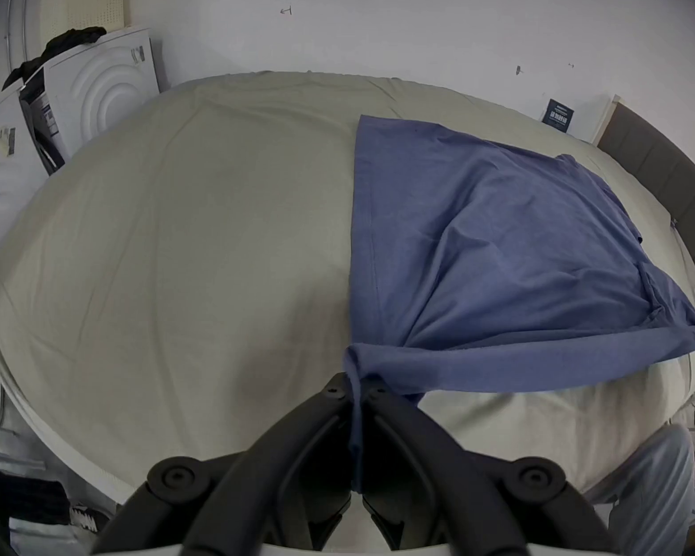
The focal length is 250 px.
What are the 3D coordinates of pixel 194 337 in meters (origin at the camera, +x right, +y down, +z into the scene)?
(-0.113, 0.045, 0.163)

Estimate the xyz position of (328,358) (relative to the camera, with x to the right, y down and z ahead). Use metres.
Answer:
(-0.013, 0.055, 0.165)

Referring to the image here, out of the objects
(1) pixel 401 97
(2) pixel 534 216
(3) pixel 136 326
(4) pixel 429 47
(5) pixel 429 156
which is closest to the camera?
(3) pixel 136 326

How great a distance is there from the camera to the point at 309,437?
6.6 centimetres

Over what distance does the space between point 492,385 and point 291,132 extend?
1.338 ft

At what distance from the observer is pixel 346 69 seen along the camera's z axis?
0.78 m

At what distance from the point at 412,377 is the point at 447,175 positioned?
245mm

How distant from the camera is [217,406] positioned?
13.9 cm

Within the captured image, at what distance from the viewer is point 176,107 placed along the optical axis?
0.45 meters

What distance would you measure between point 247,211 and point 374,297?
159 millimetres

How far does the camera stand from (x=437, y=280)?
0.19m

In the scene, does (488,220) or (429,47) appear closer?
(488,220)

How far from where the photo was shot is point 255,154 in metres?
0.30

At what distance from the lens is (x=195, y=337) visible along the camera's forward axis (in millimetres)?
163

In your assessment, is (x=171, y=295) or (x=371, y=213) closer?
(x=171, y=295)

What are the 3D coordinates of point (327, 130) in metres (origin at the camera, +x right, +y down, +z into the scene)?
(-0.034, -0.235, 0.357)

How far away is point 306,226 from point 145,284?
0.534ft

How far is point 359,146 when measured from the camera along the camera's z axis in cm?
30.7

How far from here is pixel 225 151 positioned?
0.31m

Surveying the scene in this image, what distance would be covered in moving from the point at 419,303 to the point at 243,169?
0.26 m

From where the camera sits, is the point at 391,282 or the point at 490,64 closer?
the point at 391,282

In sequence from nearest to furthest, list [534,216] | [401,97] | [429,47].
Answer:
[534,216], [401,97], [429,47]

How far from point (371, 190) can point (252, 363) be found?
20.2cm
